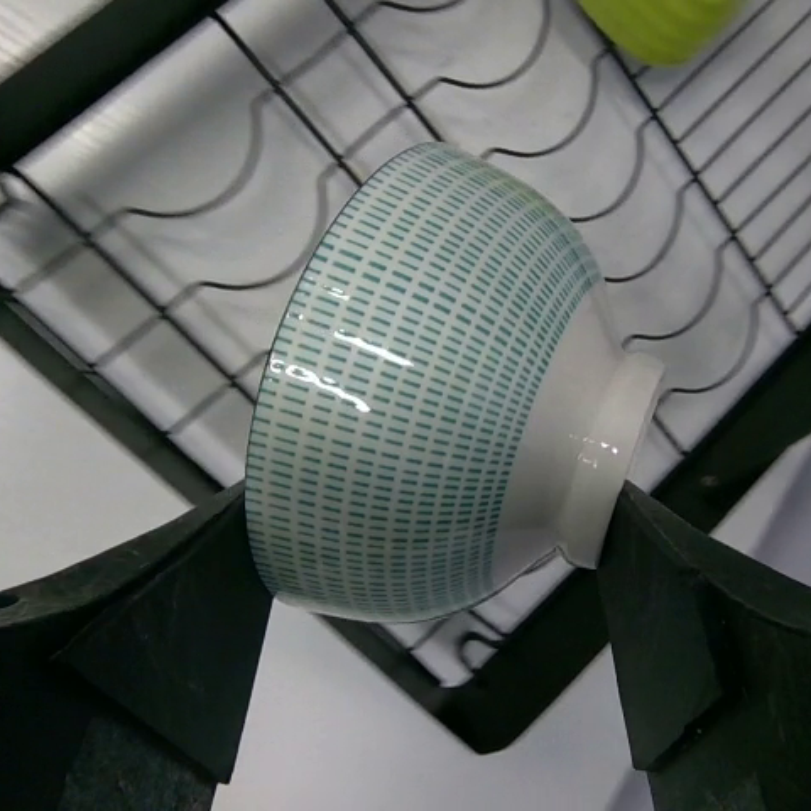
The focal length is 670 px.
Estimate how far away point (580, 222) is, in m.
0.30
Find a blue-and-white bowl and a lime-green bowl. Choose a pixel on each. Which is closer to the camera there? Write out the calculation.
Blue-and-white bowl: pixel (453, 404), depth: about 11.0 cm
Lime-green bowl: pixel (663, 32), depth: about 28.1 cm
Comparison: 11.0 < 28.1
Closer to the camera: blue-and-white bowl
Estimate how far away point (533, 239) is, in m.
0.12
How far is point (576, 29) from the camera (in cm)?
28.9
